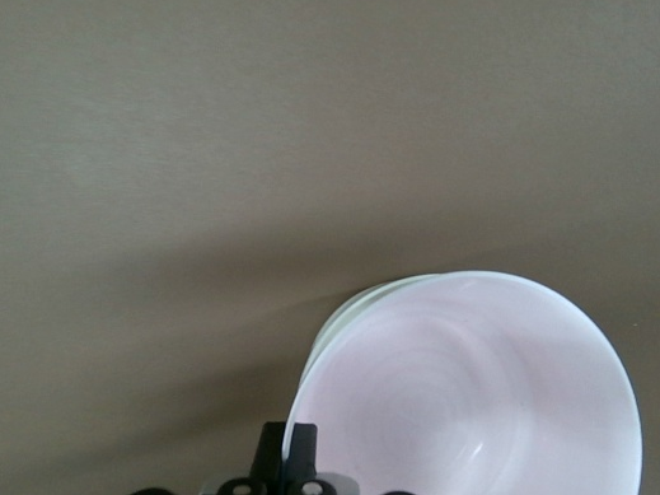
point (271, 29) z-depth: 22.5 centimeters
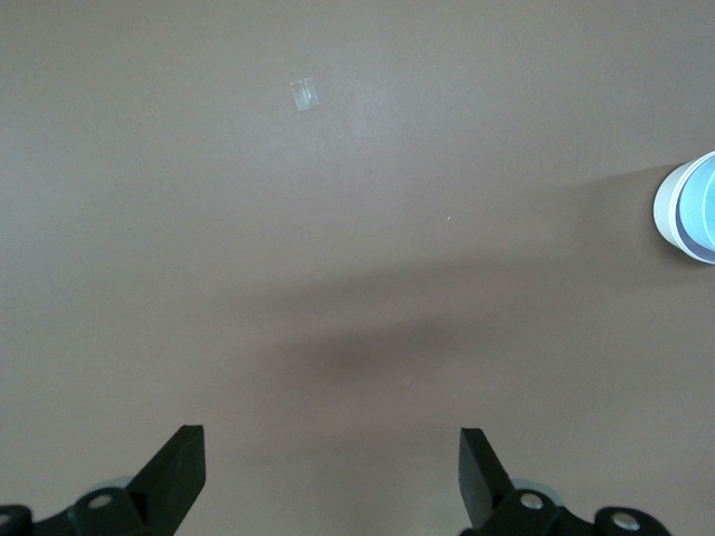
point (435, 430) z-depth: 53.5 centimeters
